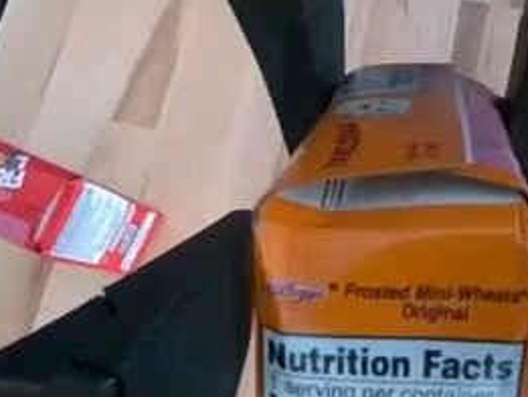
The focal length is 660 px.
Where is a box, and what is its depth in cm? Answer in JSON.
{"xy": [31, 201], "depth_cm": 29.5}
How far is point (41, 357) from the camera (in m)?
0.061
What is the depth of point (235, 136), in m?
0.432
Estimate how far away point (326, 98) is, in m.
0.143
